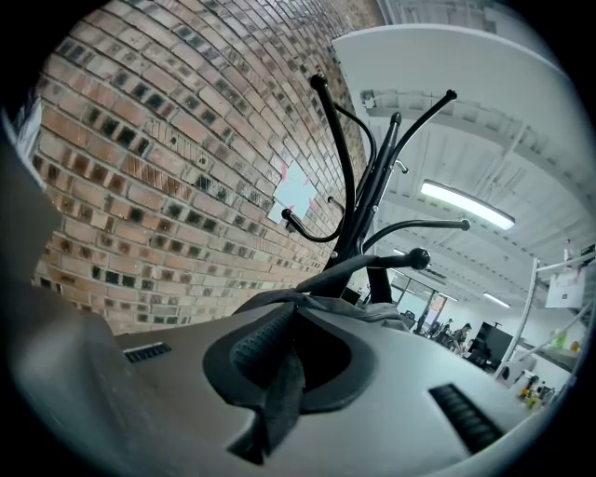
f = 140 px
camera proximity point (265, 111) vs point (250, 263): Point (265, 111).
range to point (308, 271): 124.9 cm.
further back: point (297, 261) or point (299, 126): Point (297, 261).
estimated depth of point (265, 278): 83.9 cm.
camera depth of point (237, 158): 46.4 cm.
